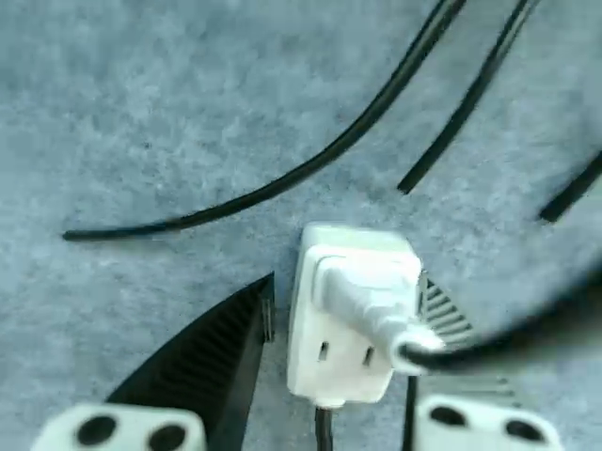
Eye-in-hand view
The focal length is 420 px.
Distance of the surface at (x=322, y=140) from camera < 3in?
Nope.
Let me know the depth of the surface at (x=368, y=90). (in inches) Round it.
Around 4in.
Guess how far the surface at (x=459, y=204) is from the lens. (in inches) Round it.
Around 5in.
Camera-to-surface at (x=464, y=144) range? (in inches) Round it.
Around 4in.
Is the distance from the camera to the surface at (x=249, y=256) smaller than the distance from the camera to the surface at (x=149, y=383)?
Nope.
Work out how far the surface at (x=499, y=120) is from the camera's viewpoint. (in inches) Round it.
Around 4in.
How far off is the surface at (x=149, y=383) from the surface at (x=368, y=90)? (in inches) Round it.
Around 3in.
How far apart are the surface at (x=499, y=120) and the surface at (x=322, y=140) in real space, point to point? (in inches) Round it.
Around 2in.
